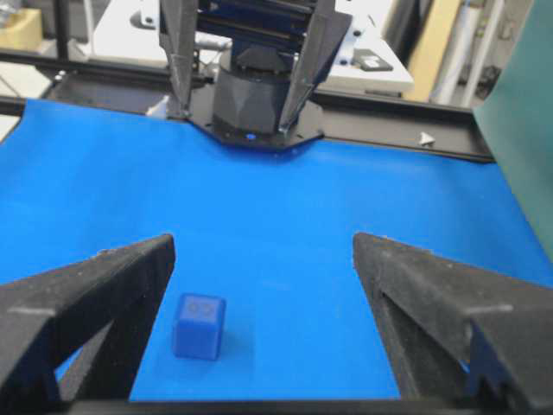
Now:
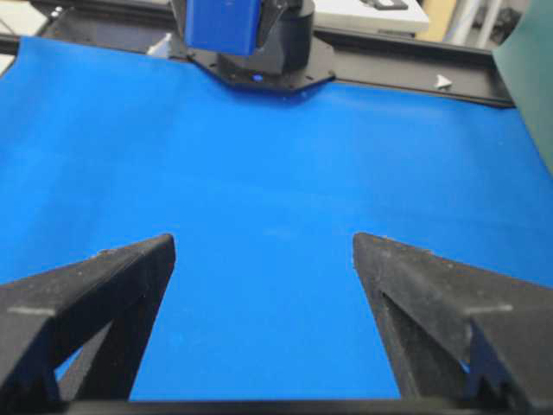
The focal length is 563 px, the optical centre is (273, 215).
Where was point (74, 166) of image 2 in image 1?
[75, 221]
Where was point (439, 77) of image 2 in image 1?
[422, 134]
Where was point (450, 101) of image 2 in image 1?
[434, 157]
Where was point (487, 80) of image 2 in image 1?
[469, 137]
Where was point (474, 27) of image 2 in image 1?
[460, 84]
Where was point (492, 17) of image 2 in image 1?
[477, 75]
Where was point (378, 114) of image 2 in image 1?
[366, 170]
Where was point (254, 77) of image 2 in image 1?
[247, 136]
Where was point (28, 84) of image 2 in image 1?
[32, 143]
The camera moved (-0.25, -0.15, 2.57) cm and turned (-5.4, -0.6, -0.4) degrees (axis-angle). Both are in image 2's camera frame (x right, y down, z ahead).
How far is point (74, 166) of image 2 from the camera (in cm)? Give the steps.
Match in image 1: (75, 221)
Lens distortion: small
Without the rotation = (75, 221) rotated by (5.4, 0.6, 0.4) degrees = (81, 167)
Shift in x = 81 - 74 = 7 px, too small to triangulate
Estimated depth ≈ 56.6 cm
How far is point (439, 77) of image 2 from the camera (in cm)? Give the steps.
Match in image 1: (422, 134)
Lens distortion: small
Without the rotation = (422, 134) rotated by (5.4, 0.6, 0.4) degrees = (432, 80)
Shift in x = 432 - 439 = -7 px, too small to triangulate
Estimated depth ≈ 81.6 cm
